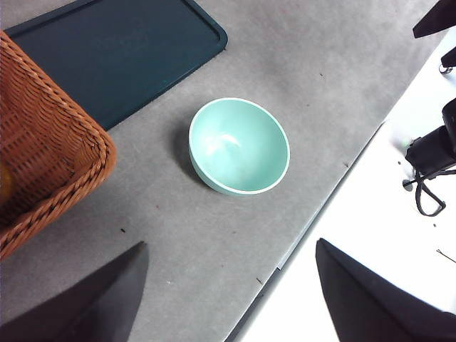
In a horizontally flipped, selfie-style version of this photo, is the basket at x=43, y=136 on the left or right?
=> Right
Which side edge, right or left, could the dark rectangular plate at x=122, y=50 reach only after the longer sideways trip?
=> Right
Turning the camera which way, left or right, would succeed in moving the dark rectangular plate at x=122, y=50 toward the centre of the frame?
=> Left
